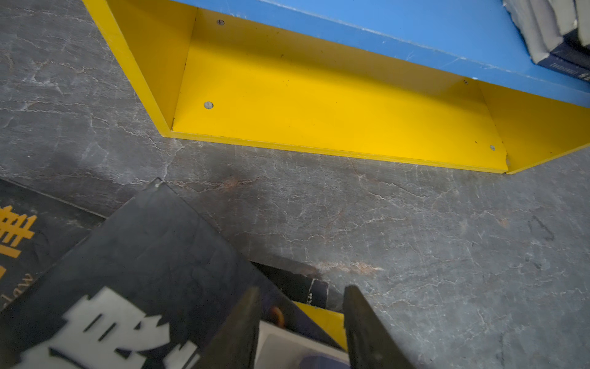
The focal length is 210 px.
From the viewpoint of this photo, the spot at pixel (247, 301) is 8 cm away.
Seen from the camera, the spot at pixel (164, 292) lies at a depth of 11 cm.
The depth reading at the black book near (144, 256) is 11 cm.
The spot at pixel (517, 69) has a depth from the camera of 16 cm.
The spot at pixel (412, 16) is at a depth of 15 cm.
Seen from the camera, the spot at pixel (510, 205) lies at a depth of 32 cm.
